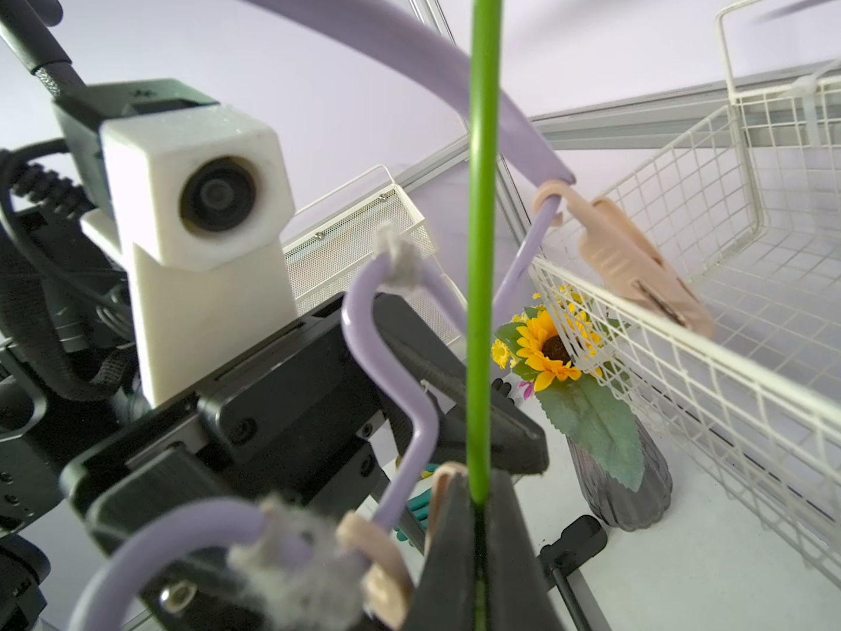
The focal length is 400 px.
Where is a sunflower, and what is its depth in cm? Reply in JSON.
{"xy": [544, 354], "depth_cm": 33.3}
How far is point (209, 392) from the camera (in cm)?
11.5
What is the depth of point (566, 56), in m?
0.378
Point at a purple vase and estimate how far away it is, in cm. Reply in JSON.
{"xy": [630, 510], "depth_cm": 43.4}
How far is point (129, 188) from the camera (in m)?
0.087
